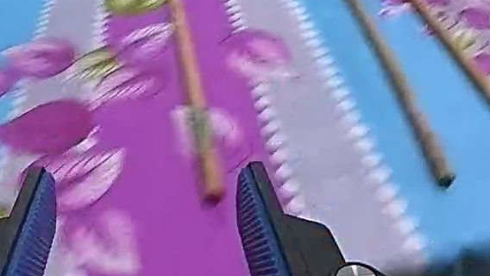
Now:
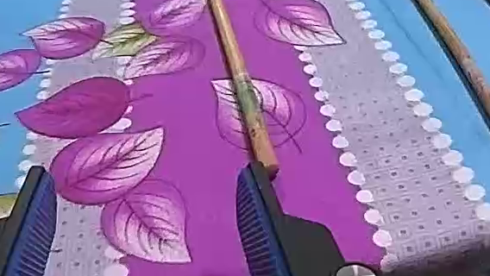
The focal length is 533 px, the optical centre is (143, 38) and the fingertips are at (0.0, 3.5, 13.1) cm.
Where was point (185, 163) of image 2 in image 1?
[143, 183]
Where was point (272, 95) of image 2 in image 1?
[225, 124]
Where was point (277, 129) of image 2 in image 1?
[228, 156]
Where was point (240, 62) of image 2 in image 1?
[199, 92]
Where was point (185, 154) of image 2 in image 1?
[143, 175]
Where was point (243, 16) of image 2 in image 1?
[207, 48]
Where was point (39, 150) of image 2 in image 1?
[8, 164]
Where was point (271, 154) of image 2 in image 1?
[219, 181]
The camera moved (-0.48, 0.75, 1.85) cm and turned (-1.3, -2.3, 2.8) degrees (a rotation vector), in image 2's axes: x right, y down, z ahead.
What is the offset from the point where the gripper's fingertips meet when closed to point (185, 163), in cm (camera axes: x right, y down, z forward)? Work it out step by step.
Match in image 1: (143, 183)
Lens distortion: too large to triangulate
Depth by eye ≈ 18.6 cm
Right of the camera = (x − centre x) × depth ÷ focal length = (185 − 143) × 18.6 ÷ 533 = 1.5 cm
Down from the camera = (y − centre y) × depth ÷ focal length = (163 − 38) × 18.6 ÷ 533 = 4.4 cm
Offset = (right, down, depth) − fingertips = (1.5, 4.4, 18.6) − (0.0, 3.5, 13.1) = (1.5, 0.9, 5.5) cm
Between the fingers? no
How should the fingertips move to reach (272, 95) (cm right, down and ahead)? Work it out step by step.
Match in image 1: (225, 124)
Lens distortion: too large to triangulate
Depth by eye ≈ 20.9 cm
Right of the camera ≈ 5.2 cm
Down from the camera ≈ 2.3 cm
Offset = (right, down, depth) − fingertips = (5.2, 2.3, 20.9) − (0.0, 3.5, 13.1) = (5.2, -1.2, 7.8) cm
Between the fingers? no
